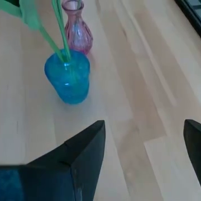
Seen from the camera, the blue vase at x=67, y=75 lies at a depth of 27.3 centimeters.
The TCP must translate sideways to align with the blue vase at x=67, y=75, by 9.8 centimeters left.
